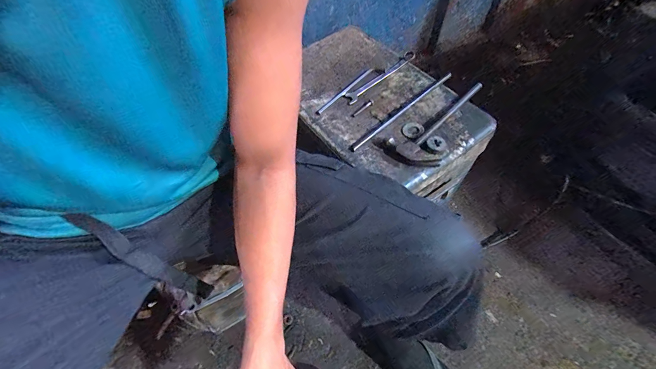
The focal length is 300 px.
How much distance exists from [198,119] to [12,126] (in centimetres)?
11.8

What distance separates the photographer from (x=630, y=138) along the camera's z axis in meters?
0.796

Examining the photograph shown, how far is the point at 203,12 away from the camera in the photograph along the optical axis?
0.661 ft

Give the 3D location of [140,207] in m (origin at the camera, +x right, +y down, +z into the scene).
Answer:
(-0.216, 0.027, 0.350)

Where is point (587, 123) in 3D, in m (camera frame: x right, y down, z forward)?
(0.745, -0.175, 0.872)

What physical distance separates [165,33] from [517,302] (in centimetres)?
94.0

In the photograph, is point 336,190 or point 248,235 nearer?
point 248,235

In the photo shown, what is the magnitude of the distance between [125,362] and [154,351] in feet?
0.217

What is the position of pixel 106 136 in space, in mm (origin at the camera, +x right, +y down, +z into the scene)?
(-175, -38, 241)

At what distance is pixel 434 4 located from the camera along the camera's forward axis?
1.089m

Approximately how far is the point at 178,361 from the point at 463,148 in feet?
2.699

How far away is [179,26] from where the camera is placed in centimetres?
20.3

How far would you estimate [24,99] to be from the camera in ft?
0.624

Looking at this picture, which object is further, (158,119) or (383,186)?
(383,186)

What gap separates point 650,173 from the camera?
2.614 ft

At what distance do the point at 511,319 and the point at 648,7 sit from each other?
50.18 inches

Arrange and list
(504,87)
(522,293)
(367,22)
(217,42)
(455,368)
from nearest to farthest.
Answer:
(217,42), (455,368), (522,293), (367,22), (504,87)

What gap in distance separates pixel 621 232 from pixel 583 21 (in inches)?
37.55

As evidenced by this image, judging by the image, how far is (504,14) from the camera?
143.3 cm

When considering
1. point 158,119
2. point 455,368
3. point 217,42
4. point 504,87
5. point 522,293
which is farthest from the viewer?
point 504,87

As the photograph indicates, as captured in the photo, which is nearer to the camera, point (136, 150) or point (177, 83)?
point (177, 83)

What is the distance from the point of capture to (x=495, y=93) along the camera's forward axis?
1361 millimetres

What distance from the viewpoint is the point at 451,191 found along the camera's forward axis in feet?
2.258
